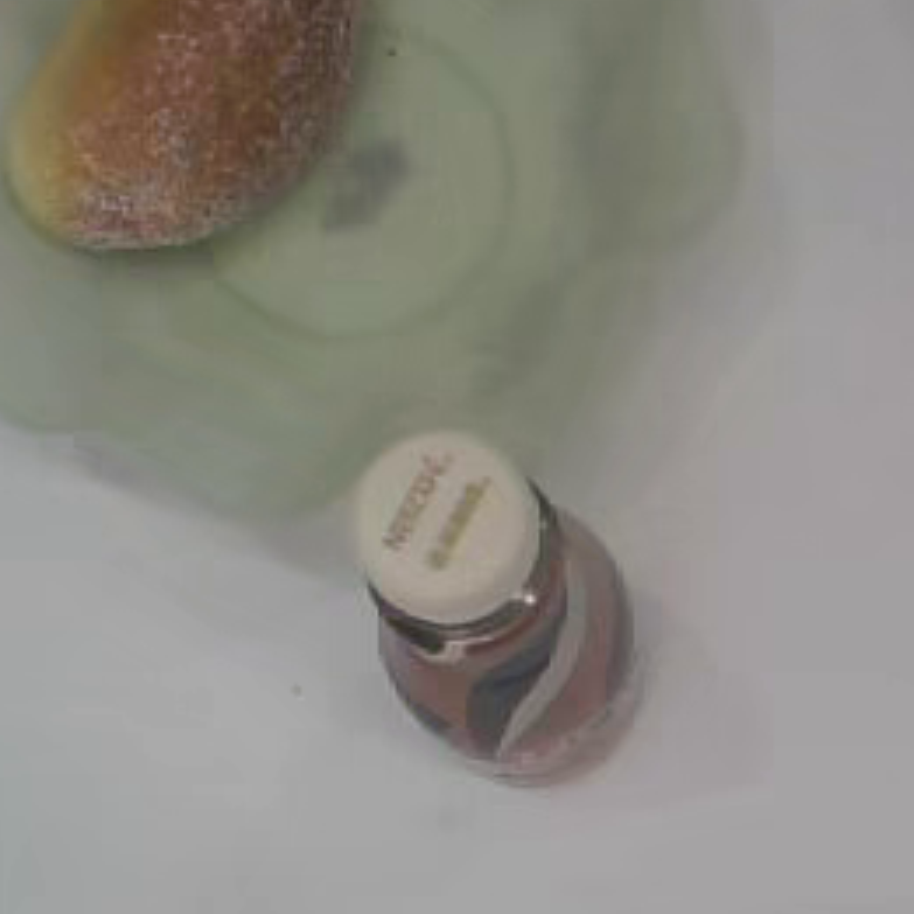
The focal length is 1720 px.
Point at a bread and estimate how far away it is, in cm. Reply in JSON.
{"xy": [187, 96], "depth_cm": 42.8}
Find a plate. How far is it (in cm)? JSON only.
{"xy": [537, 141], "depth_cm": 47.8}
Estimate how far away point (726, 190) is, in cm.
42.6
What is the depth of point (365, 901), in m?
0.448
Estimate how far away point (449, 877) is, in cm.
44.7
